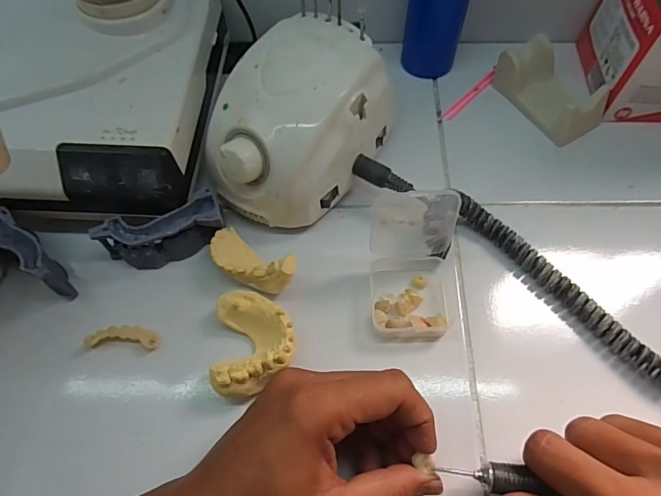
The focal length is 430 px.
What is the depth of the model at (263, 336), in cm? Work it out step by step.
Opposite edges: (244, 290), (244, 399)
True size ≈ 7.2 cm
Apparent size = 399 - 290 = 109 px
Distance from the camera = focal length * true size / apparent size = 430 * 7.2 / 109 = 28.4 cm
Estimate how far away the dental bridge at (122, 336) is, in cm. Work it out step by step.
Opposite edges: (84, 338), (160, 340)
True size ≈ 5.2 cm
Apparent size = sqrt((160 - 84)^2 + (340 - 338)^2) = 76 px
Distance from the camera = focal length * true size / apparent size = 430 * 5.2 / 76 = 29.4 cm
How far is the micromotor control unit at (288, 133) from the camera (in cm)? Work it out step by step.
Opposite edges: (366, 33), (231, 206)
True size ≈ 16.4 cm
Apparent size = sqrt((366 - 231)^2 + (206 - 33)^2) = 219 px
Distance from the camera = focal length * true size / apparent size = 430 * 16.4 / 219 = 32.2 cm
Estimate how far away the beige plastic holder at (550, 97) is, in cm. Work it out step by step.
Opposite edges: (503, 51), (597, 126)
True size ≈ 10.5 cm
Apparent size = sqrt((597 - 503)^2 + (126 - 51)^2) = 120 px
Distance from the camera = focal length * true size / apparent size = 430 * 10.5 / 120 = 37.6 cm
